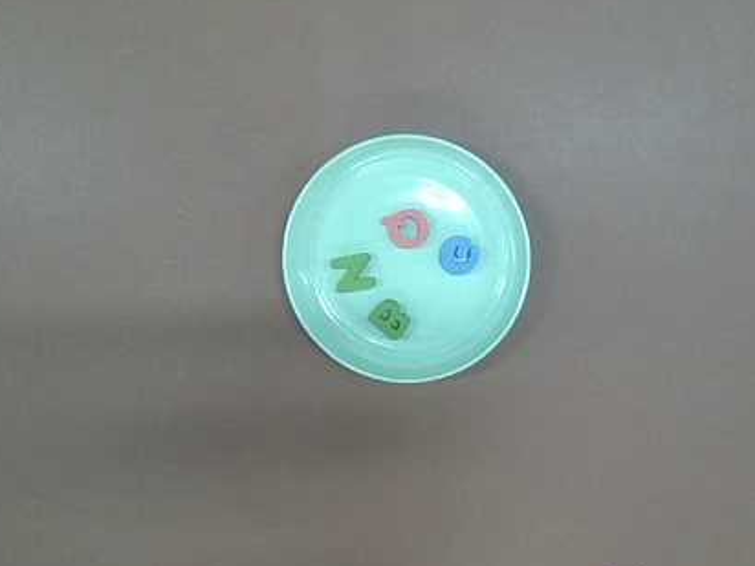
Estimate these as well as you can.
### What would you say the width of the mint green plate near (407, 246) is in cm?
19.8 cm

